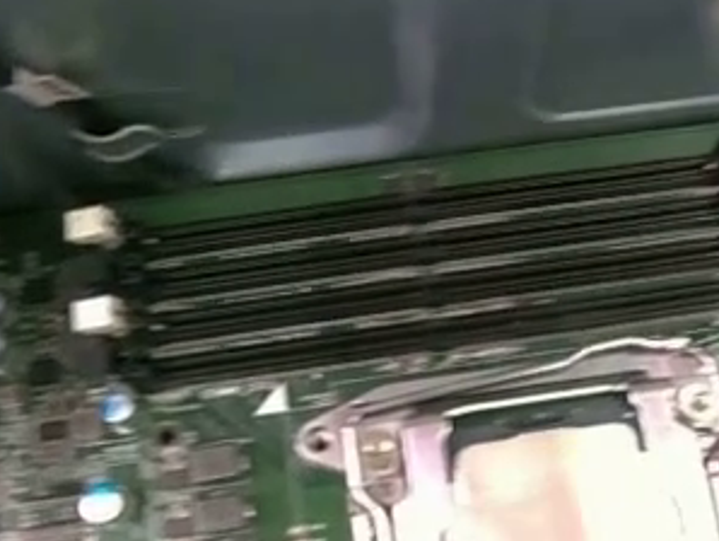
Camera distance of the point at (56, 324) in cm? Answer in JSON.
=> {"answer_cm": 21.8}
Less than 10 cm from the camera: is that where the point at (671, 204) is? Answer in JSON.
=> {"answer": false}
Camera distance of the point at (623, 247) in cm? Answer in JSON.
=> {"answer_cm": 21.5}
